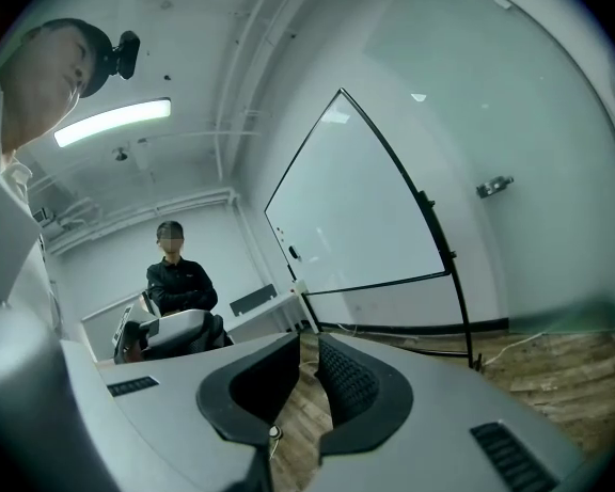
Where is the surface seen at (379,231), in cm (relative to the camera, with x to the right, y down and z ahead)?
(34.2, -7.3, 72.6)

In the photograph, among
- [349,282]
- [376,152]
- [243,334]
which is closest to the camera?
[376,152]

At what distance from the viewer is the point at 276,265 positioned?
288.6cm

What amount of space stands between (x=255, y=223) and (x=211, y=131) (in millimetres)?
1834

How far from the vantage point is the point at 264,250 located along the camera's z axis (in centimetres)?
305.6

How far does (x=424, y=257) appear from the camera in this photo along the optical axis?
23.08 inches

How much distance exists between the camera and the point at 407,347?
1222 mm

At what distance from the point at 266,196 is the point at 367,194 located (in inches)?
88.57

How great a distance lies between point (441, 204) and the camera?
3.000ft

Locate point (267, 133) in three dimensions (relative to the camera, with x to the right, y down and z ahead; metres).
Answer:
(-0.607, -1.693, 2.149)

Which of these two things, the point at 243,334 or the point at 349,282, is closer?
the point at 349,282

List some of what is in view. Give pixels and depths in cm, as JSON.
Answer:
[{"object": "whiteboard", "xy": [355, 213], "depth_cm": 80.3}]

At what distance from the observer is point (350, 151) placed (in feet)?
2.267

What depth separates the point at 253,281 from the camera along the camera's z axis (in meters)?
2.797

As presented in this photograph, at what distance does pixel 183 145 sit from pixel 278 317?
3492 millimetres

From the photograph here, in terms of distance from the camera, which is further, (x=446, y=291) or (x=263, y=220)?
(x=263, y=220)

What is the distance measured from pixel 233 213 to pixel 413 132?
3080 mm

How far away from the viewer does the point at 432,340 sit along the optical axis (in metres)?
1.112
